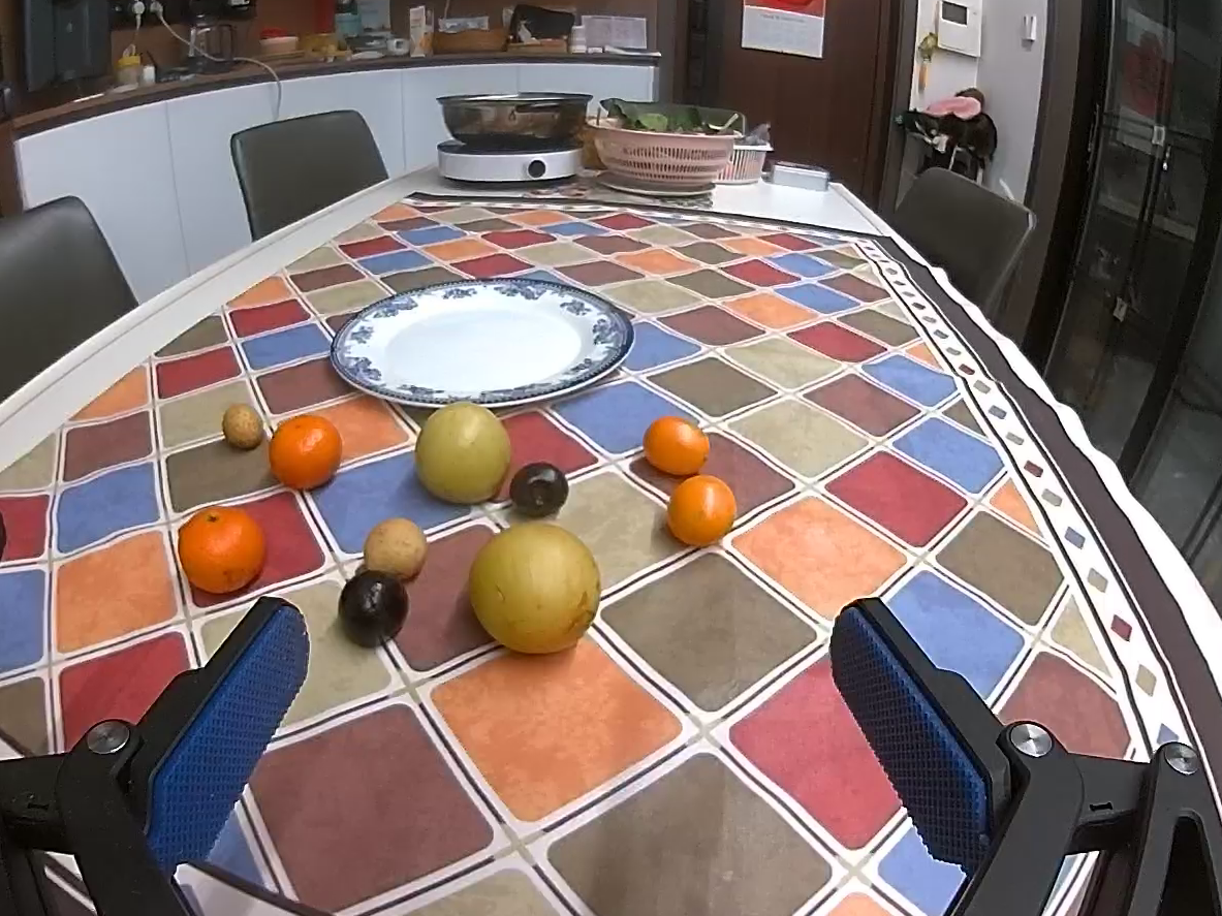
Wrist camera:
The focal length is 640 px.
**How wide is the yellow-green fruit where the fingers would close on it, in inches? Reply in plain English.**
A gripper closing on the yellow-green fruit needs an opening of about 1.9 in.

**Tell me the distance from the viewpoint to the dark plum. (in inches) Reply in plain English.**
The depth at the dark plum is 8.8 in.

